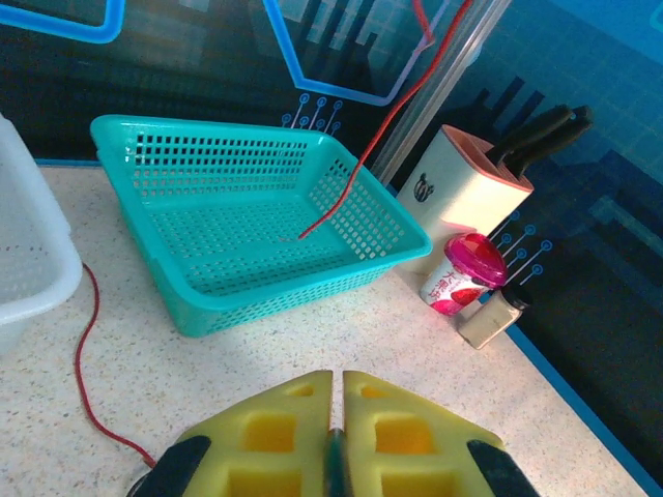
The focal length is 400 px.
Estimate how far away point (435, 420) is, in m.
0.07
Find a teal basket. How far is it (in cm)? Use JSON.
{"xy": [220, 197], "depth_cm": 55.6}
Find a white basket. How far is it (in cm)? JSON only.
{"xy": [39, 261], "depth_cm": 28.7}
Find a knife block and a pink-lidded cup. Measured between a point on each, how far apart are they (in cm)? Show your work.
Knife block: at (457, 192), depth ~ 55.6 cm
Pink-lidded cup: at (472, 268), depth ~ 54.3 cm
Gap across the image ~ 10.6 cm
Depth gap = 55.6 - 54.3 = 1.3 cm
Total distance = sqrt(gap across the image**2 + depth gap**2) = sqrt(10.6**2 + 1.3**2) = 10.7 cm
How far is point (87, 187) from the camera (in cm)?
47.4
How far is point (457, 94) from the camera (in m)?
0.75
